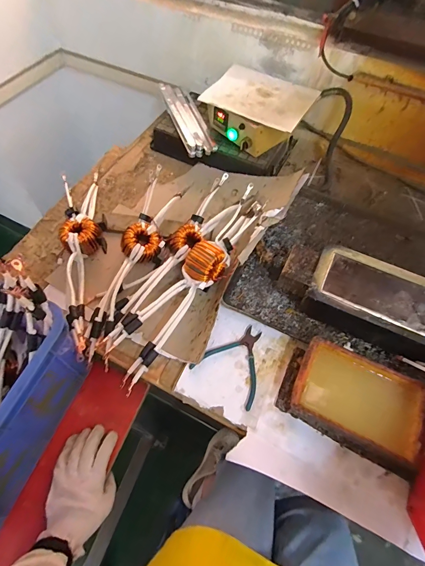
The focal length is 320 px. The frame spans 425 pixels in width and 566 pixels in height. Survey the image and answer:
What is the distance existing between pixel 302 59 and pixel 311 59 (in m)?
0.022

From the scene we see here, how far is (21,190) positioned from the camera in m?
1.430

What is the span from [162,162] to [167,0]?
1.511 ft

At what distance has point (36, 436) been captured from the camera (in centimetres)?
54.9

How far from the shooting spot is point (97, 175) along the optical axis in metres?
0.833

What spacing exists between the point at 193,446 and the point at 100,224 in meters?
0.797

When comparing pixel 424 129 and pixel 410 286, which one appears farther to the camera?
pixel 424 129

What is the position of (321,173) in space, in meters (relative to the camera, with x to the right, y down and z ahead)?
(0.309, -0.311, 0.895)

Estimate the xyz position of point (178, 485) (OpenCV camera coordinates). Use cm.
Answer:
(-11.2, 66.9, 104.2)

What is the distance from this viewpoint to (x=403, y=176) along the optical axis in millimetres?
914

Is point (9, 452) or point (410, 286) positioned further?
point (410, 286)

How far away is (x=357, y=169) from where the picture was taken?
2.982 feet

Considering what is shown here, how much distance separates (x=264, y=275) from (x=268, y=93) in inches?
19.71

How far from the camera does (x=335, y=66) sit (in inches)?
31.41

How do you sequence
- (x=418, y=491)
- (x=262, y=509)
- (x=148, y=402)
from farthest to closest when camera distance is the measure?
(x=148, y=402), (x=262, y=509), (x=418, y=491)

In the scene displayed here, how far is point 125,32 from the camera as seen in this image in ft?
3.338

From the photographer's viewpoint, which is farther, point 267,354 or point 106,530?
point 106,530

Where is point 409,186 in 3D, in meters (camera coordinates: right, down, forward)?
(0.556, -0.274, 0.893)

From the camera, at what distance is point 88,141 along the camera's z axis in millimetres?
1362

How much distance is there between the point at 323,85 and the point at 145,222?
60.3 centimetres

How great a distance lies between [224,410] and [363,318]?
291 mm

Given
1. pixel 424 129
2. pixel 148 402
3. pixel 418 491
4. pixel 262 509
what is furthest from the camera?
pixel 148 402

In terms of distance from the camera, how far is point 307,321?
2.090 feet
